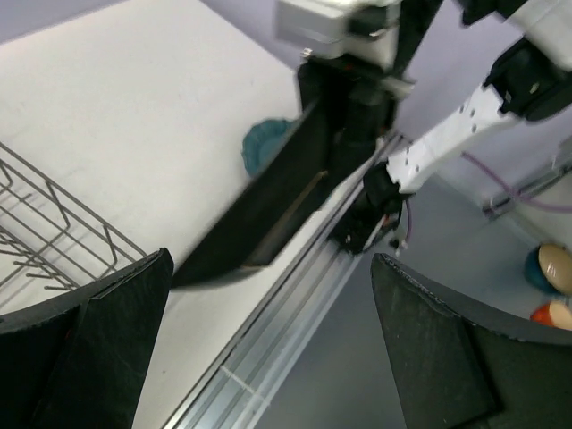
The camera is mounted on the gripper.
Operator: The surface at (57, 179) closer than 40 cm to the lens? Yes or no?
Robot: No
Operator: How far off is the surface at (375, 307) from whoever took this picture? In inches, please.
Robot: 25.3
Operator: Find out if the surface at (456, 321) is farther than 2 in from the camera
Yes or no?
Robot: Yes
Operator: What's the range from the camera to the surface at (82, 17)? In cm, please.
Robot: 76.1
